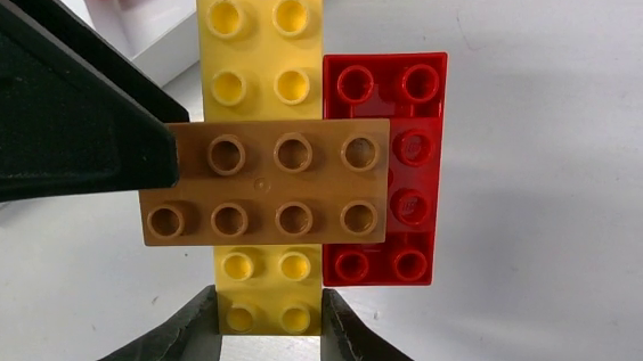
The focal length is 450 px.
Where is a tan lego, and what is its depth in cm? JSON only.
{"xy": [296, 181], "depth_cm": 10.7}
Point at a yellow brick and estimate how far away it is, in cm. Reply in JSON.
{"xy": [261, 33], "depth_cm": 10.9}
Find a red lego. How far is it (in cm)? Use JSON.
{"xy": [400, 88], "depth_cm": 11.3}
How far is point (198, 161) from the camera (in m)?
0.108
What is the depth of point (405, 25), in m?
0.234
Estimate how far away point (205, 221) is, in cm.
11.1
